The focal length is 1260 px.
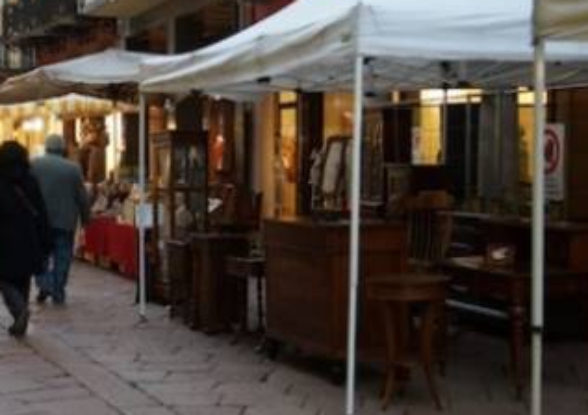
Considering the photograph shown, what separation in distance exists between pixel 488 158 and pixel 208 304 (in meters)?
3.76

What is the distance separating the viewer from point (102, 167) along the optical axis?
20005mm

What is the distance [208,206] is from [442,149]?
9.67 ft

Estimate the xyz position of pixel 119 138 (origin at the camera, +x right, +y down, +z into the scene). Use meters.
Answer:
(-3.10, -1.24, 22.27)

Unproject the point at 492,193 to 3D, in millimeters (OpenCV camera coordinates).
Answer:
(1909, -135, 12367)

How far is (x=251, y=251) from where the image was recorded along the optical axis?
33.1 ft

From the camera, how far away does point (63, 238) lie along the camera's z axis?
11.7 m

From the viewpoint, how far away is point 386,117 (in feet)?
46.6

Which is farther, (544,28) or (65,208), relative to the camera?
(65,208)

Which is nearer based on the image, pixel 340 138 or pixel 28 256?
pixel 28 256

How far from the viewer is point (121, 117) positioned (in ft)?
72.4

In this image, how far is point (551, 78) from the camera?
954 centimetres

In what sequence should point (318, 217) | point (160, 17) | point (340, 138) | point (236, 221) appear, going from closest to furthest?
point (318, 217)
point (236, 221)
point (340, 138)
point (160, 17)

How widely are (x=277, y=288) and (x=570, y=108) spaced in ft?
12.9

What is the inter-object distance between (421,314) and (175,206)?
4465mm

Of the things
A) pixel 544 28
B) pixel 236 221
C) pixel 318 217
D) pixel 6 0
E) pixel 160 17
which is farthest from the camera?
pixel 6 0

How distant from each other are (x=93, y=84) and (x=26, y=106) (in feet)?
17.8

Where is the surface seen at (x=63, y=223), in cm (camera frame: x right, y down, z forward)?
(-214, 15, 1164)

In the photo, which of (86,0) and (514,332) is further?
(86,0)

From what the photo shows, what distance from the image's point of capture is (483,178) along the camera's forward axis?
41.0 ft

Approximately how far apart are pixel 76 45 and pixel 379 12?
20.2 metres

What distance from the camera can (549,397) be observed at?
7584mm

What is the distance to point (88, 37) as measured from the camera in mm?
25426
